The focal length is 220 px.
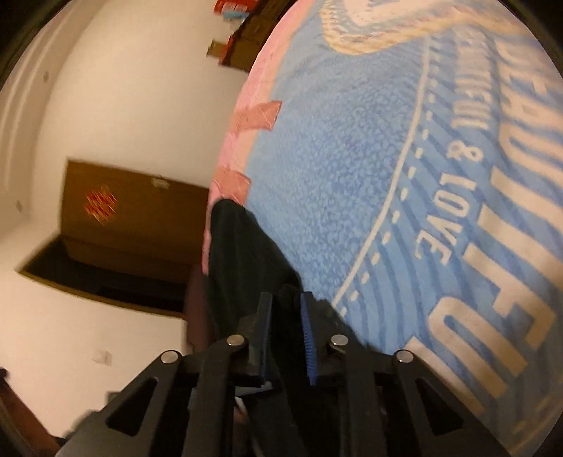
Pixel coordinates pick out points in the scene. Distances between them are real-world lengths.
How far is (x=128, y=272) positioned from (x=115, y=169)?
1066 mm

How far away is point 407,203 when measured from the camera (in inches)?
3.10

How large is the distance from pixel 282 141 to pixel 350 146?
108 millimetres

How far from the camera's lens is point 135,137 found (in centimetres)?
148.3

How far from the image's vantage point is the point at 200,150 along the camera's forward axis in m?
1.803

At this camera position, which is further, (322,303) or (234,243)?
(234,243)

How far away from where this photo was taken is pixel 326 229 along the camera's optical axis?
0.126 meters

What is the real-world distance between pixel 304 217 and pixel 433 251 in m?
0.096

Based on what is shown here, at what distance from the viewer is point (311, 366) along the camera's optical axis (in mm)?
71

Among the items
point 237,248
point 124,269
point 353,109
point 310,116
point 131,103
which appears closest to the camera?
point 353,109

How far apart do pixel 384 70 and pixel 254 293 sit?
19.2 centimetres

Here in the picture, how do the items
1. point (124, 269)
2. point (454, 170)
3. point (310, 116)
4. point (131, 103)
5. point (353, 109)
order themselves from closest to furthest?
point (454, 170) < point (353, 109) < point (310, 116) < point (131, 103) < point (124, 269)

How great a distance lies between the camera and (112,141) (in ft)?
4.545

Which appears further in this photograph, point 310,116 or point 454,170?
point 310,116

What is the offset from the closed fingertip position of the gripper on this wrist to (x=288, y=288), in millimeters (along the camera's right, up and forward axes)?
(2, 5, 14)

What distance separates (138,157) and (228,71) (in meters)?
1.175

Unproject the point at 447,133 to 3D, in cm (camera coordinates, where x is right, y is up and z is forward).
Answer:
(6.6, 4.4, 6.1)

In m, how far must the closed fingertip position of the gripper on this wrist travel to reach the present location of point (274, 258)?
0.048

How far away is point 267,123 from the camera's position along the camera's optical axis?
25.2 cm

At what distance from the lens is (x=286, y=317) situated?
0.448ft

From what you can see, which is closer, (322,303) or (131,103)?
(322,303)

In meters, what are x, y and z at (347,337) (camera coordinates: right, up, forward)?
(0.025, -0.038, 0.078)

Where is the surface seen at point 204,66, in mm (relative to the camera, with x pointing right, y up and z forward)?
(-738, 1648, 1419)

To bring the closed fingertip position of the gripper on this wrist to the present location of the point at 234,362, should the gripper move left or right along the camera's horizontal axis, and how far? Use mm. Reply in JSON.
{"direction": "left", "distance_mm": 20}

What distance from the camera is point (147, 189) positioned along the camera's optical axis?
1591 millimetres

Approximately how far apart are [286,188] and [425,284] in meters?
0.138

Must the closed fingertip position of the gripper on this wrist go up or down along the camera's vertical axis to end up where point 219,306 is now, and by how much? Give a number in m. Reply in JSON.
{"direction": "down", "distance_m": 0.040}
